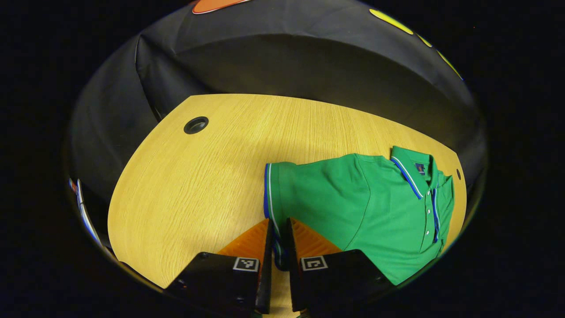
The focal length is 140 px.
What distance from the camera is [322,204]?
5.79 inches

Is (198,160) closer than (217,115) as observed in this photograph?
Yes

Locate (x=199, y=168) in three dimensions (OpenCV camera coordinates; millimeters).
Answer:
(-112, 10, 172)

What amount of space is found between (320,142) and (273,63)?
0.697ft

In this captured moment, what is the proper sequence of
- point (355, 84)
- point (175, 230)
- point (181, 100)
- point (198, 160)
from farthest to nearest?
point (181, 100), point (355, 84), point (198, 160), point (175, 230)

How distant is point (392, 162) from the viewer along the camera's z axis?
181 mm

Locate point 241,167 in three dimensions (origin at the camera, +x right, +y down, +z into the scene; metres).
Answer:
(-0.051, 0.008, 0.177)

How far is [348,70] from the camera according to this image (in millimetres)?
200

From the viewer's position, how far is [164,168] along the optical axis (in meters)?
0.168

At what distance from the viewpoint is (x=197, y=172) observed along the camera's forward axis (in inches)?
6.66

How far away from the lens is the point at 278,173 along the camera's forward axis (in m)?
0.167

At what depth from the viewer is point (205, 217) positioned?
0.435 ft

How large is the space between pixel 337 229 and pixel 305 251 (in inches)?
2.69

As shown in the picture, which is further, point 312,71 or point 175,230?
point 312,71

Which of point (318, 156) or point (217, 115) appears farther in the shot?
point (217, 115)

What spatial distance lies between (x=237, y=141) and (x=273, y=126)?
0.068 metres

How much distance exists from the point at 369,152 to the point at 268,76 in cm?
26.8

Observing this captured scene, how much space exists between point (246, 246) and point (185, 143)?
21.2cm

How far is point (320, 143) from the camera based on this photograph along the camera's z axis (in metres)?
0.210

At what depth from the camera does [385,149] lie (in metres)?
0.210

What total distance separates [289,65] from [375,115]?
24.3 centimetres

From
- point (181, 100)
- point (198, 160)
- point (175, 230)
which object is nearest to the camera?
point (175, 230)

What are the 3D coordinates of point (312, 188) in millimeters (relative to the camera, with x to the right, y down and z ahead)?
(37, 34, 159)
